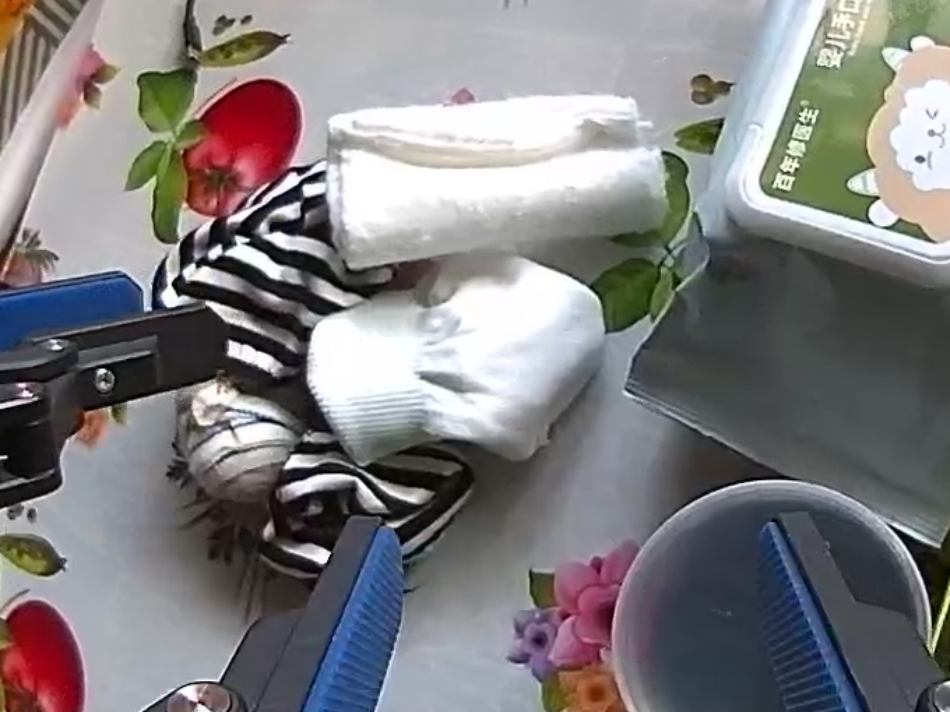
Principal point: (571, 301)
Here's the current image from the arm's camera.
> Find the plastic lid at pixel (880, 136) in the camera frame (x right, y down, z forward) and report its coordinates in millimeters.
(73, -42, 191)
